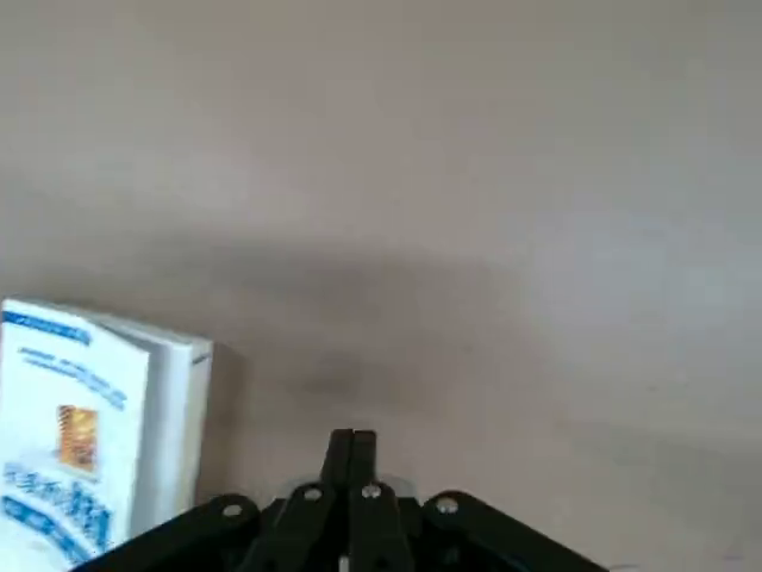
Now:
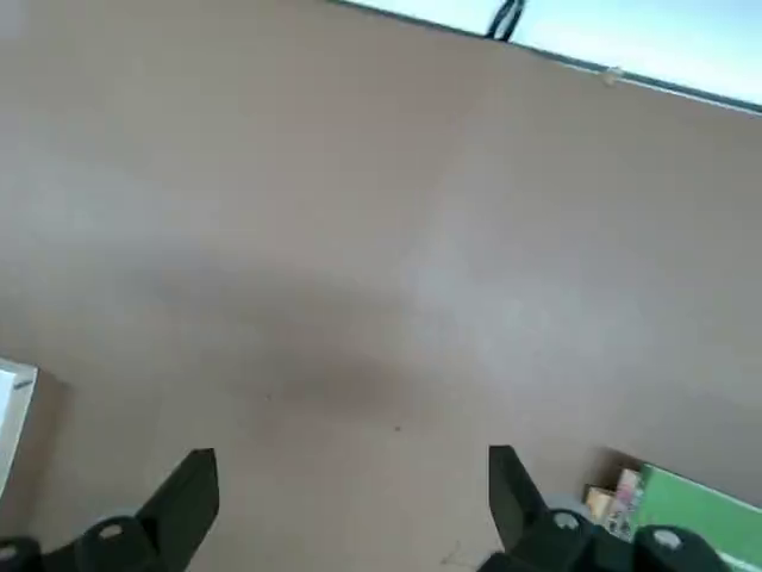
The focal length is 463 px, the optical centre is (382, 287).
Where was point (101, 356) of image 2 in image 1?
[274, 325]
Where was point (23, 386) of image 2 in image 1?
[200, 361]
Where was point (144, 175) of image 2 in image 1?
[300, 111]
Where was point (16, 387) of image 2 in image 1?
[194, 362]
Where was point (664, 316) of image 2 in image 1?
out of view
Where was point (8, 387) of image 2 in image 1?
[185, 363]
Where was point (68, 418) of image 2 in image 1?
[246, 395]
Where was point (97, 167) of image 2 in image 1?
[246, 109]
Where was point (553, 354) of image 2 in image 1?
out of view
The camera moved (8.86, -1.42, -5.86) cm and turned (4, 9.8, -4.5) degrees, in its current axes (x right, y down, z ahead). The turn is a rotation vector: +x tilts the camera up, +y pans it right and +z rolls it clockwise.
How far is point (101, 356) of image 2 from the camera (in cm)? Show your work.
Same point in image 1: (274, 325)
Lens distortion: small
With the camera's turn undone = (274, 325) rotated by (-4, -9.8, 4.5) degrees = (181, 349)
Shift in x = 181 - 101 = 80 px
Pixels from centre = 181 - 382 = -201 px
Depth = (focal length × move right - pixels from centre × move ahead) / shift = (463 × 8.86 - (-201) × (-5.86)) / 80 = (4102.18 - 1177.86) / 80 = 2924.32 / 80 = 36.6 cm
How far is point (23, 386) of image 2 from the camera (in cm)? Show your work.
Same point in image 1: (200, 361)
Lens distortion: small
With the camera's turn undone = (200, 361) rotated by (-4, -9.8, 4.5) degrees = (90, 383)
Shift in x = 90 - 23 = 67 px
Pixels from centre = 90 - 382 = -292 px
Depth = (focal length × move right - pixels from centre × move ahead) / shift = (463 × 8.86 - (-292) × (-5.86)) / 67 = (4102.18 - 1711.12) / 67 = 2391.06 / 67 = 35.7 cm
